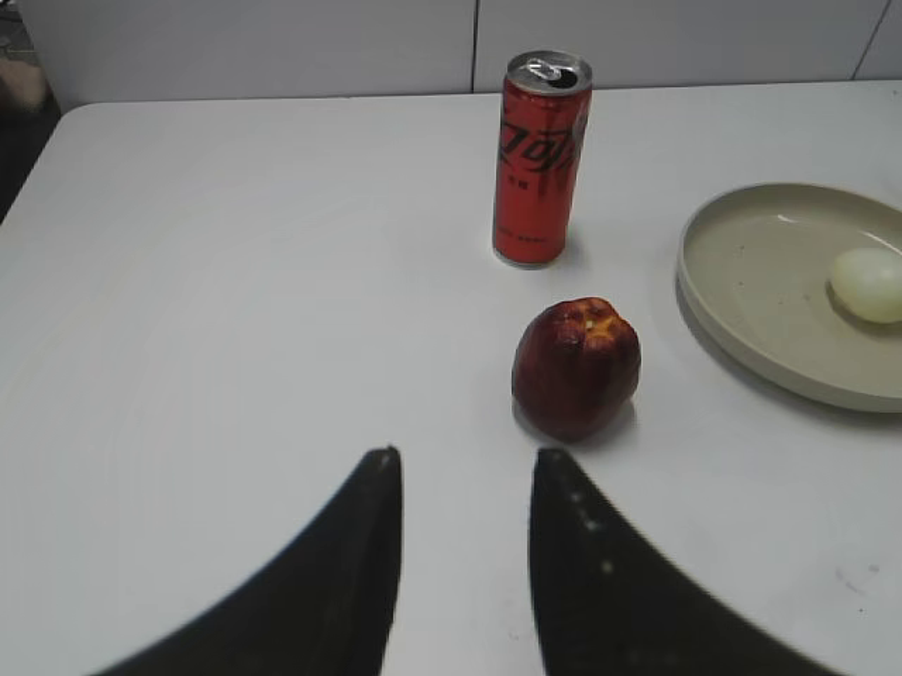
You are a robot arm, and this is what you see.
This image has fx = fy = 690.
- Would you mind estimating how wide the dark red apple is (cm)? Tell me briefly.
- It's about 7.3 cm across.
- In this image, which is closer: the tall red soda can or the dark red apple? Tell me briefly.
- I'd say the dark red apple.
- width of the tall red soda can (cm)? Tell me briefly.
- roughly 5.1 cm
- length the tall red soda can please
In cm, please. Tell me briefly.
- It's 13.9 cm long.
